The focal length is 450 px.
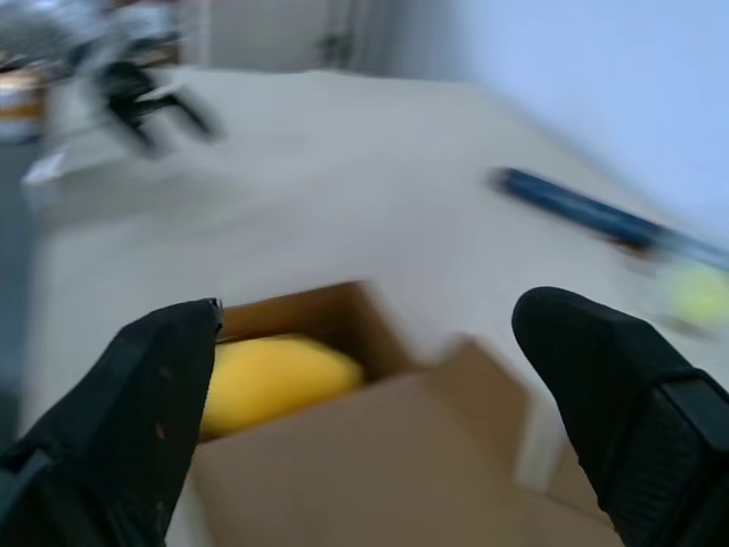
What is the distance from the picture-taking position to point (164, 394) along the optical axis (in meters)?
0.070

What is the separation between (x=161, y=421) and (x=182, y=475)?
14 millimetres

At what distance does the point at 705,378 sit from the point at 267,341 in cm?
23.7

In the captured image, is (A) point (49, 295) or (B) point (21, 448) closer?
(B) point (21, 448)

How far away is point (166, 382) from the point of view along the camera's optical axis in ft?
0.232

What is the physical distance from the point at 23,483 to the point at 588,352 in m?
0.080

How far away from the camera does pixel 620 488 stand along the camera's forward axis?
68 mm

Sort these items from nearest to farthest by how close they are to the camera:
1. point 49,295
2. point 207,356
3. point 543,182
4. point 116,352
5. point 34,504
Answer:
point 34,504 → point 116,352 → point 207,356 → point 49,295 → point 543,182

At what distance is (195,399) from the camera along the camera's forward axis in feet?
0.276

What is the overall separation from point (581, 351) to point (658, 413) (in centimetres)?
1.8

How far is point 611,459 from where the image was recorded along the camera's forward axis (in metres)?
0.070

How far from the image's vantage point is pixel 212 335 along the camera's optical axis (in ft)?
0.323

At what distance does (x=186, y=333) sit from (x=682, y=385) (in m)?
0.078

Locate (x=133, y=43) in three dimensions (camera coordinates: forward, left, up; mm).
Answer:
(388, 198, 200)

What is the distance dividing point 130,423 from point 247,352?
20.5cm

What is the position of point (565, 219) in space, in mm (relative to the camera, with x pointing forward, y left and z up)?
(601, -275, 71)

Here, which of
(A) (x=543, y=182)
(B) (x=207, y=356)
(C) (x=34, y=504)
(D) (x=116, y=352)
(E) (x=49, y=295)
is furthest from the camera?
(A) (x=543, y=182)

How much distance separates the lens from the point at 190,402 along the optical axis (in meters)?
0.081

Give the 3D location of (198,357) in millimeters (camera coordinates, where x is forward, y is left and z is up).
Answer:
(88, 32, -17)

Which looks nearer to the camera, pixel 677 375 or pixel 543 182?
pixel 677 375

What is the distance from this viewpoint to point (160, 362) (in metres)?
0.069

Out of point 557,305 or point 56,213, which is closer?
point 557,305

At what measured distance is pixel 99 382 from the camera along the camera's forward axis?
0.201 ft
